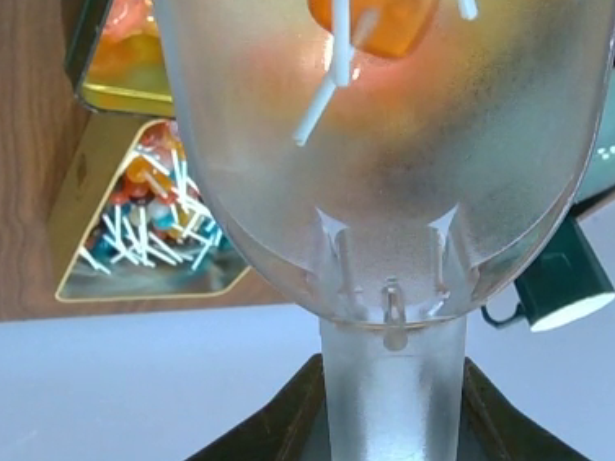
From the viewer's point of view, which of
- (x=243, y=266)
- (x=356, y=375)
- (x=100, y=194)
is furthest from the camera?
(x=243, y=266)

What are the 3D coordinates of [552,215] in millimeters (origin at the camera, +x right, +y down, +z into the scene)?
(39, -2, 99)

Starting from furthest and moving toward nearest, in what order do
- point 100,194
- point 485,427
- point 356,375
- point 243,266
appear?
point 243,266
point 100,194
point 356,375
point 485,427

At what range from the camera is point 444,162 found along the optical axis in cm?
10.0

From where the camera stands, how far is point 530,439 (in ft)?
0.28

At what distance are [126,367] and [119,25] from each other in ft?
1.40

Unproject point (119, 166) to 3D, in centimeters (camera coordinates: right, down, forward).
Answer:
(-8.3, -2.8, 30.5)

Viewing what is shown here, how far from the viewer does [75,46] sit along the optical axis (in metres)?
0.24

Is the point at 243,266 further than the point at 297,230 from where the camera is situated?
Yes

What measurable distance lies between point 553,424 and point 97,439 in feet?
1.63

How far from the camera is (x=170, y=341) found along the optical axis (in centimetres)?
66.4

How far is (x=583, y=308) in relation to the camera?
553 millimetres

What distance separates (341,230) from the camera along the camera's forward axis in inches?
4.09

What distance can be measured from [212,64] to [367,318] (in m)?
0.05

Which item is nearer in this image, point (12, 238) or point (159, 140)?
point (159, 140)

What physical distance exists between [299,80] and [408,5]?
0.063ft

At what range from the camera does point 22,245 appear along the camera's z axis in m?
0.45

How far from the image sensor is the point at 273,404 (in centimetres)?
10.4

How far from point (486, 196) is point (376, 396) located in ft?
0.13

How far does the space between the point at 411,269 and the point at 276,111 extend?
3.3 centimetres

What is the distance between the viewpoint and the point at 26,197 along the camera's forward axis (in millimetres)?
401

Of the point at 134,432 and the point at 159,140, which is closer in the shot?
the point at 159,140

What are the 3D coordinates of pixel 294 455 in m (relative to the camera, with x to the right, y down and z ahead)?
(-0.002, 0.029, 0.083)
